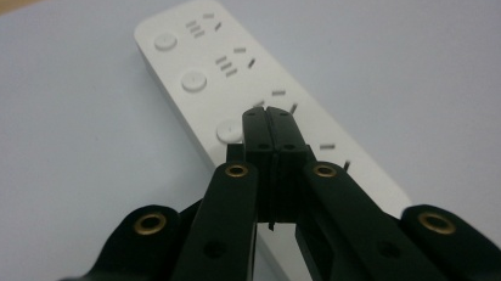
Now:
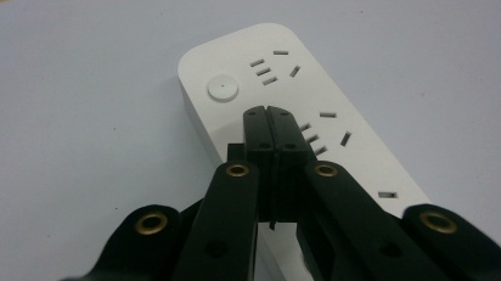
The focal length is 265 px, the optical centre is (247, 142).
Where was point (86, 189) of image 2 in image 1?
[75, 129]
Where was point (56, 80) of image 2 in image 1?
[49, 62]
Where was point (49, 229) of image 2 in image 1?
[48, 157]
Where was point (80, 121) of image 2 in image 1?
[69, 86]
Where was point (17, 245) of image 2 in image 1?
[26, 168]
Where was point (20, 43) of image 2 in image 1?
[21, 40]
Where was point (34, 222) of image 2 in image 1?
[37, 153]
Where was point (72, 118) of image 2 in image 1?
[62, 85]
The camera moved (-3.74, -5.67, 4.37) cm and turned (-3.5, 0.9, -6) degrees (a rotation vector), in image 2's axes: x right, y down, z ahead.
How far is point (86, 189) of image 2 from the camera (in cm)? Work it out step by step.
Match in image 1: (75, 129)
Lens distortion: small
Corrected for the turn = (75, 129) rotated by (3.5, -0.9, 6) degrees = (71, 94)
Parallax in y = 94 − 189 = -95 px
Pixels from centre = 94 − 142 = -48 px
Depth = (focal length × move down − pixels from centre × move ahead) / parallax = (265 × (-5.67) − (-48) × 4.37) / (-95) = (-1502.55 − (-209.76)) / (-95) = -1292.79 / (-95) = 13.6 cm
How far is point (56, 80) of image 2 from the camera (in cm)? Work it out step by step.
Match in image 1: (49, 62)
Lens distortion: small
Corrected for the turn = (49, 62) rotated by (3.5, -0.9, 6) degrees = (48, 22)
Parallax in y = 22 − 80 = -58 px
Pixels from centre = 22 − 142 = -120 px
Depth = (focal length × move down − pixels from centre × move ahead) / parallax = (265 × (-5.67) − (-120) × 4.37) / (-58) = (-1502.55 − (-524.4)) / (-58) = -978.15 / (-58) = 16.9 cm
